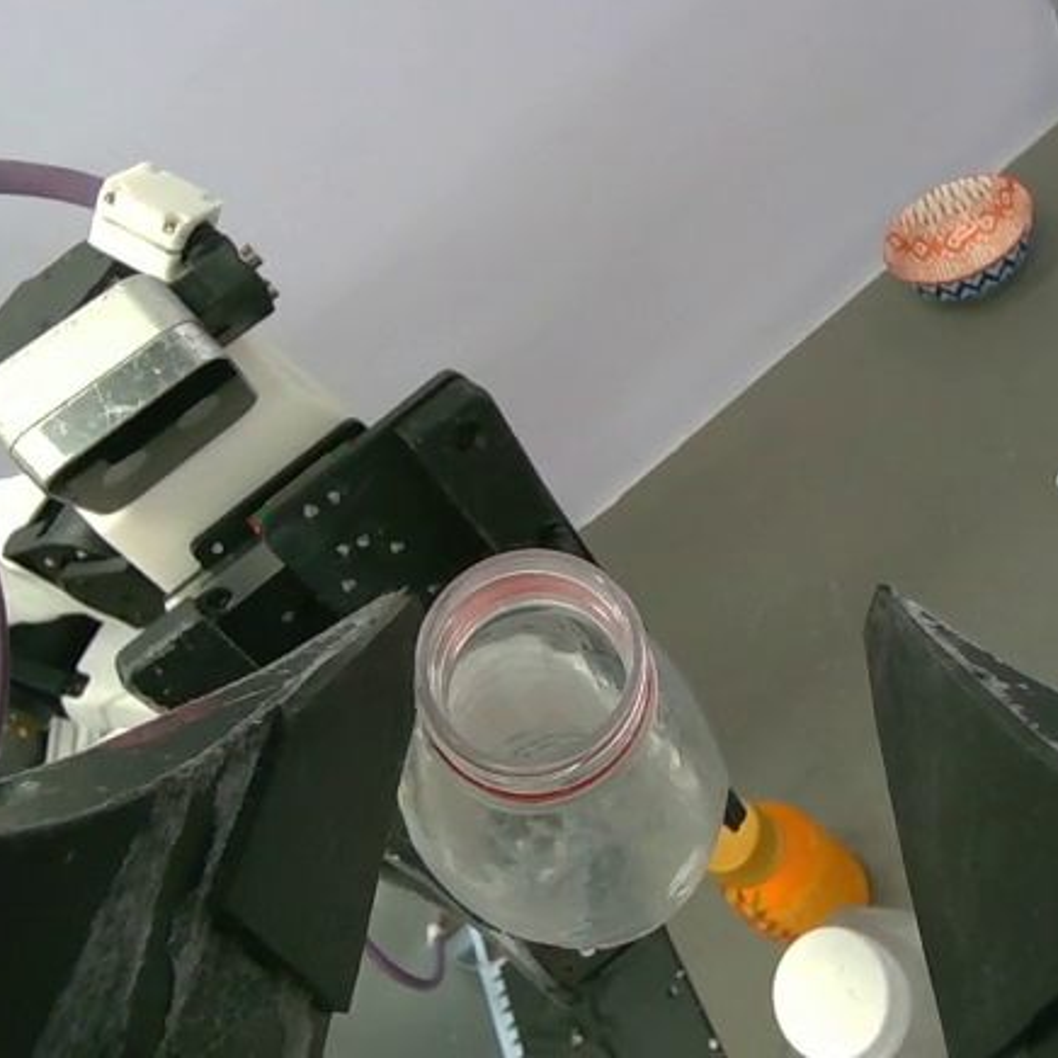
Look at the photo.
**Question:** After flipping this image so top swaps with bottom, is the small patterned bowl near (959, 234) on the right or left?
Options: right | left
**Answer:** right

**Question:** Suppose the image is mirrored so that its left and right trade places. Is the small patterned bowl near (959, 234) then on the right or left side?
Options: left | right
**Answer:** left

